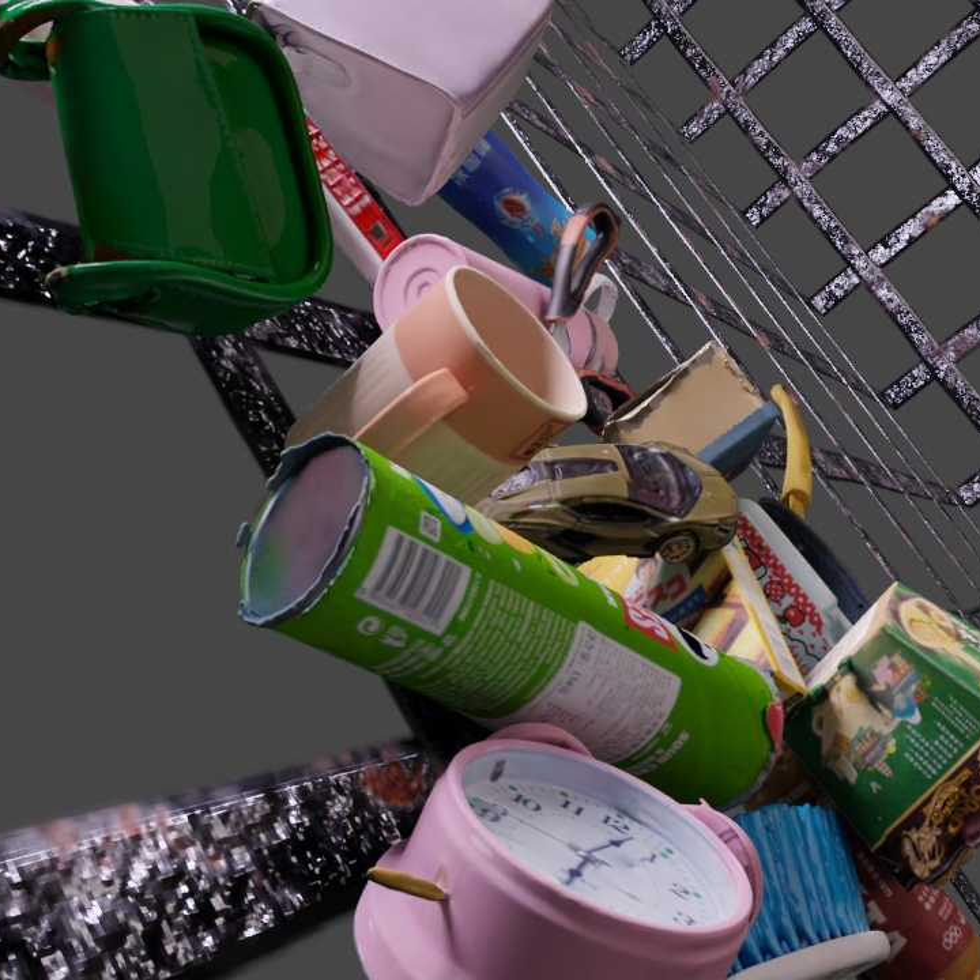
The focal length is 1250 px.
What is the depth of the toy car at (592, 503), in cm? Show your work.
Edge pixels: (475, 507), (738, 503)
Actual size across the view ≈ 13.1 cm
Apparent size = √((738 - 475)² + (507 - 503)²) = 263 px
Distance = focal length · actual size / apparent size = 1250 · 13.1 / 263 = 62.3 cm
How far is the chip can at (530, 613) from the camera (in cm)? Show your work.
Edge pixels: (255, 517), (781, 740)
Actual size across the view ≈ 21.7 cm
Apparent size = √((781 - 255)² + (740 - 517)²) = 571 px
Distance = focal length · actual size / apparent size = 1250 · 21.7 / 571 = 47.5 cm
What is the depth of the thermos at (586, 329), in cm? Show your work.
Edge pixels: (372, 283), (614, 334)
Actual size across the view ≈ 15.3 cm
Apparent size = √((614 - 372)² + (334 - 283)²) = 247 px
Distance = focal length · actual size / apparent size = 1250 · 15.3 / 247 = 77.4 cm
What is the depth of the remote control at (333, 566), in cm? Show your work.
Edge pixels: (243, 563), (508, 710)
Actual size across the view ≈ 12.1 cm
Apparent size = √((508 - 243)² + (710 - 563)²) = 303 px
Distance = focal length · actual size / apparent size = 1250 · 12.1 / 303 = 49.9 cm
